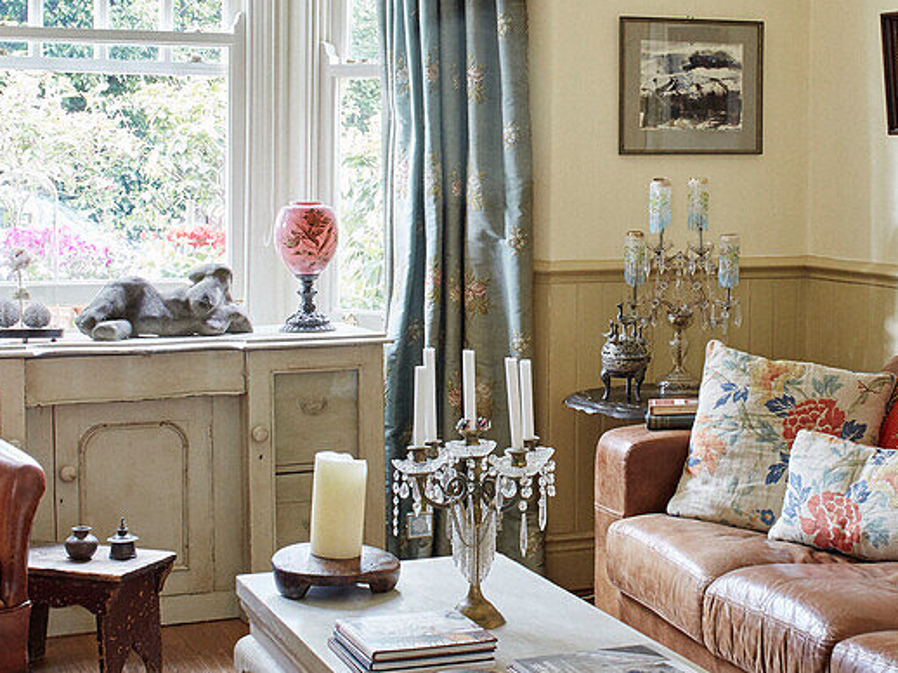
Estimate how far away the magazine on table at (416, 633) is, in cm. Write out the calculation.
Opposite edges: (341, 639), (488, 631)
Real size: about 27.5 cm
Size in pixels = sqrt((488 - 341)^2 + (639 - 631)^2) = 147 px
Focal length: about 1580 px
Distance from the camera = focal length * real size / size in pixels = 1580 * 27.5 / 147 = 295.6 cm
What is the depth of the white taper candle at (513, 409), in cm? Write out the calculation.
Opposite edges: (511, 356), (516, 450)
Real size: about 18.0 cm
Size in pixels = sqrt((516 - 511)^2 + (450 - 356)^2) = 94 px
Distance from the camera = focal length * real size / size in pixels = 1580 * 18.0 / 94 = 302.6 cm
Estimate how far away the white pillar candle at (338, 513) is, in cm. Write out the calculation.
Opposite edges: (341, 453), (335, 561)
Real size: about 22.8 cm
Size in pixels = sqrt((341 - 335)^2 + (561 - 453)^2) = 108 px
Distance from the camera = focal length * real size / size in pixels = 1580 * 22.8 / 108 = 333.6 cm
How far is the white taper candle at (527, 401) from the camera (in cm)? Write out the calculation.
Opposite edges: (524, 358), (529, 444)
Real size: about 16.1 cm
Size in pixels = sqrt((529 - 524)^2 + (444 - 358)^2) = 86 px
Distance from the camera = focal length * real size / size in pixels = 1580 * 16.1 / 86 = 295.8 cm
